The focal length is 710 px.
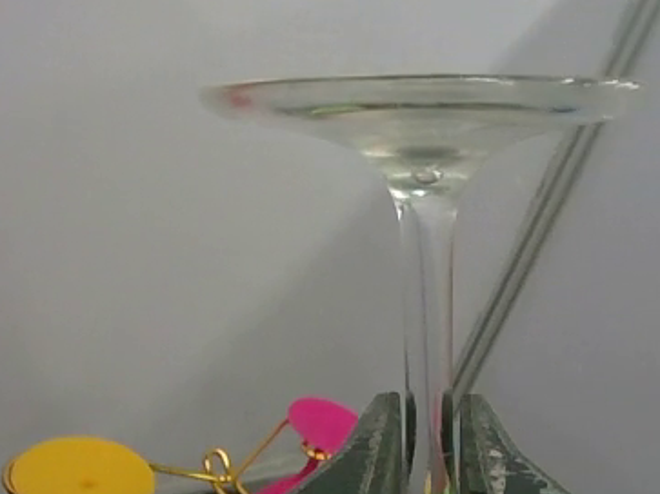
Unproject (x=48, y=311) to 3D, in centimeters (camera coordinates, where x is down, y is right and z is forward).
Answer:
(5.8, -24.1, 65.5)

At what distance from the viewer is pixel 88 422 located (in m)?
0.731

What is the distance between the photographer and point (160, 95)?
61.6cm

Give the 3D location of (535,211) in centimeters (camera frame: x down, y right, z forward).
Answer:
(-5.1, 28.8, 97.4)

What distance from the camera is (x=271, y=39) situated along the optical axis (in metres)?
0.643

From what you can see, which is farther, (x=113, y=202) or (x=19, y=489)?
(x=113, y=202)

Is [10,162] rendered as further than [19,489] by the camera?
Yes

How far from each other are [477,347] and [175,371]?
47.3cm

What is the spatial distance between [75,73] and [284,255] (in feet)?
0.889

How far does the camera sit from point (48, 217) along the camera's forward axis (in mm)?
617

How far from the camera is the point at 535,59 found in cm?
83.1

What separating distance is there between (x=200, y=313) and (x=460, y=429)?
2.120ft

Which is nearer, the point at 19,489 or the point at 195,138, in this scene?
the point at 19,489

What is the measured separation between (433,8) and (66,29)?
0.340 meters

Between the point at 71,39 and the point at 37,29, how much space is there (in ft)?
0.075

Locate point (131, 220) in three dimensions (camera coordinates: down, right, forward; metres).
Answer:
(-0.021, -0.169, 0.655)

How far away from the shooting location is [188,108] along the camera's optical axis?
63.3 cm

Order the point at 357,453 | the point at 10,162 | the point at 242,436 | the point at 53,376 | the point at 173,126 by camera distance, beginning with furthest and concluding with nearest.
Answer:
1. the point at 242,436
2. the point at 53,376
3. the point at 173,126
4. the point at 10,162
5. the point at 357,453

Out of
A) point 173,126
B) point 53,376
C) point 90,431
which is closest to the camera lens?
point 173,126

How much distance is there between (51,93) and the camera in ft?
1.886

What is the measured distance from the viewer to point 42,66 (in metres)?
0.564

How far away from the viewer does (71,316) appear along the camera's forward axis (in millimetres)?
668

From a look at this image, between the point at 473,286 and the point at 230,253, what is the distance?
1.313ft
